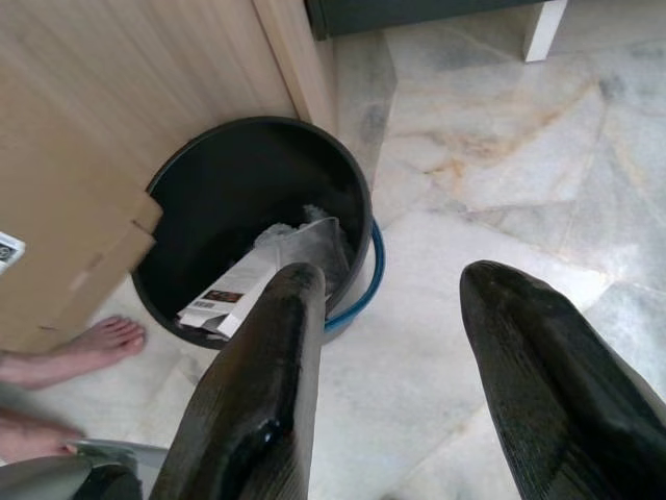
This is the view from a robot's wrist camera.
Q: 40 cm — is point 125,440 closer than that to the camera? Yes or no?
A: No
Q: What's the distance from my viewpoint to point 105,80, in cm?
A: 47.8
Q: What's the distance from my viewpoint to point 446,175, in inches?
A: 30.0
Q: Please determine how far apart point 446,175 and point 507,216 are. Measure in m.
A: 0.127
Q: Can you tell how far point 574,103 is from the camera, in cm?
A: 77.0
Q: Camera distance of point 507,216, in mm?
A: 720
